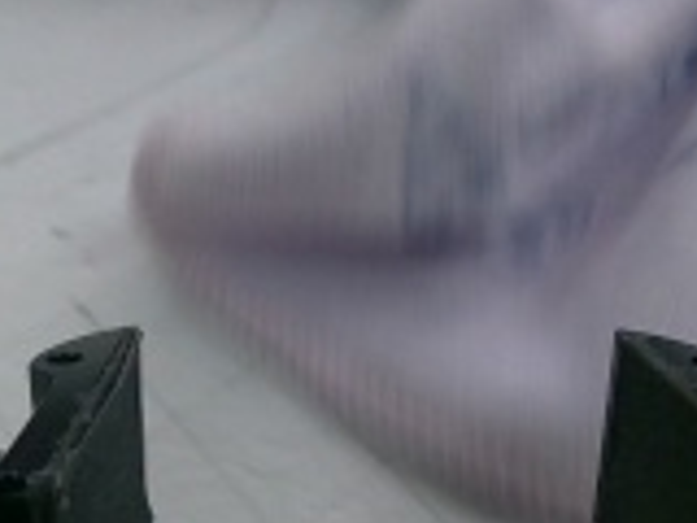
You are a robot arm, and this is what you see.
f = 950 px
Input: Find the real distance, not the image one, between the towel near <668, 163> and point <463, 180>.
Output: They're about 4.1 cm apart.
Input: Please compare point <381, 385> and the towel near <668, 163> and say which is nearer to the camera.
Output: That would be point <381, 385>.
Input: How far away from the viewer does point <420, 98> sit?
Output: Close to 15.4 cm.
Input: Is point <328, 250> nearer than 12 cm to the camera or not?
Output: no
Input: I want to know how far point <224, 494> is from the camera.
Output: Estimated at 12.6 cm.
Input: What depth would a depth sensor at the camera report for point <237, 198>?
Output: 15.3 cm or so.
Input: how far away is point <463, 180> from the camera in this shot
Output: Looks like 15.4 cm.
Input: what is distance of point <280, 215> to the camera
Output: Point <280, 215> sits about 15.3 cm away.
